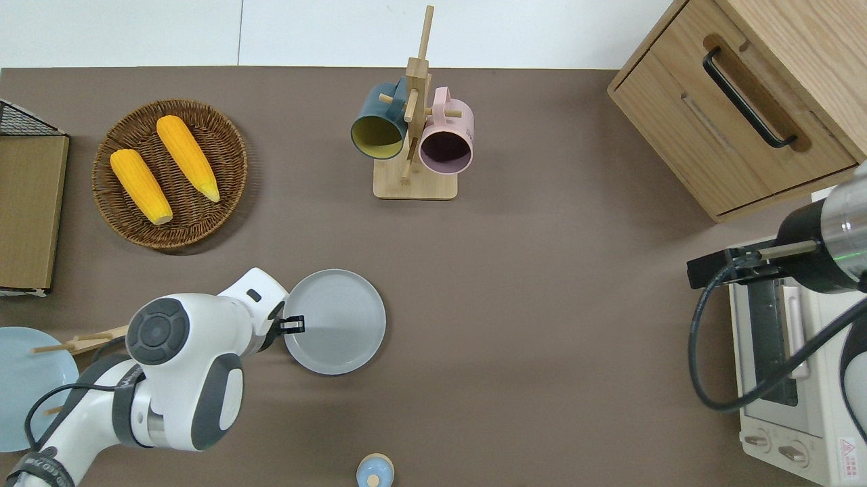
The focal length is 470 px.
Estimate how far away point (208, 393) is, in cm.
51.5
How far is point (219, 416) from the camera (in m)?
0.520
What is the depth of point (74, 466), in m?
0.482
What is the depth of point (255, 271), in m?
0.651
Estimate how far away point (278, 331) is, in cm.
71.3
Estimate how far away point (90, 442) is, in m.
0.507
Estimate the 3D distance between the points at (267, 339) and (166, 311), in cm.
20.5
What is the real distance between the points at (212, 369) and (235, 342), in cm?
6.0
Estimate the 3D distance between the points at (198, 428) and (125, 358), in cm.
13.9
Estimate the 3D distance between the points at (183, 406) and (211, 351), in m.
0.062
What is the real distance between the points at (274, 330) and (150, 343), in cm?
22.4
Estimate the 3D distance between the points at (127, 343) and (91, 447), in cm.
13.2
